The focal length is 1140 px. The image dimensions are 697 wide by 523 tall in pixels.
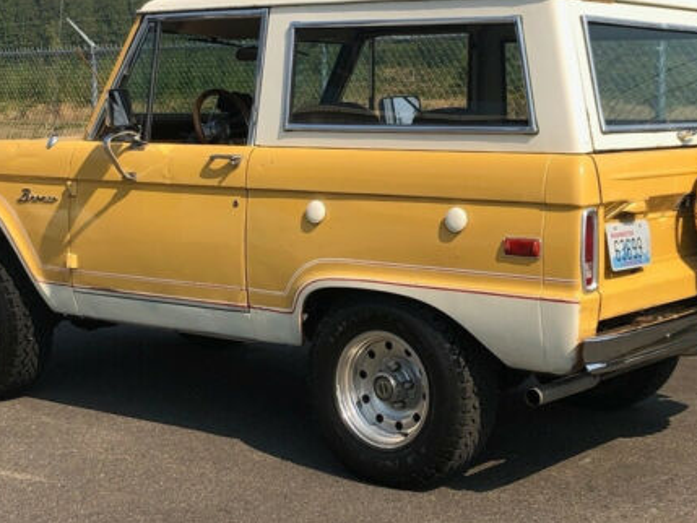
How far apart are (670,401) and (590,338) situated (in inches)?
82.1

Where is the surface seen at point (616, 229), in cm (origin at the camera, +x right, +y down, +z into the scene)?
(102, -12, 430)

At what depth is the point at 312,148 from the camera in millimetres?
4896

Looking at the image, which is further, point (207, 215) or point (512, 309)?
point (207, 215)

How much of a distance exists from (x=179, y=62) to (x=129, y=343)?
2480mm

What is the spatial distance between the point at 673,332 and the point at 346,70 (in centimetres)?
185

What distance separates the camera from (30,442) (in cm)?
551

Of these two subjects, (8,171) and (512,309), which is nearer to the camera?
(512,309)

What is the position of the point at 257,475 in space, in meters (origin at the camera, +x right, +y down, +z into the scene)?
(-0.40, 0.93, 4.99)

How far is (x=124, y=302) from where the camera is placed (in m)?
5.57

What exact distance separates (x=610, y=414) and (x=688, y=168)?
1.69m

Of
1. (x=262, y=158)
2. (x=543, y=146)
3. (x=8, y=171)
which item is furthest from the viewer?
(x=8, y=171)

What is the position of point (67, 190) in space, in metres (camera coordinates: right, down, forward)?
(-1.41, -0.35, 5.69)

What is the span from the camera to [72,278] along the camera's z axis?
573 centimetres

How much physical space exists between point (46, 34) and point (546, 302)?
64.9ft

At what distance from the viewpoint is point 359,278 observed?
4670 millimetres

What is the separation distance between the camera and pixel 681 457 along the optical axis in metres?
5.12

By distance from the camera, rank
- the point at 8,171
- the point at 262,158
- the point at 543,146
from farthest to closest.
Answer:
the point at 8,171, the point at 262,158, the point at 543,146

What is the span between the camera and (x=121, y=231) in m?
5.48

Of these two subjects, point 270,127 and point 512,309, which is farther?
point 270,127

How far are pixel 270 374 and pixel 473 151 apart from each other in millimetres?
2855

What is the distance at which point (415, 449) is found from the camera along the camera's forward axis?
4653mm

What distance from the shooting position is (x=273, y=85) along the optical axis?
507 centimetres
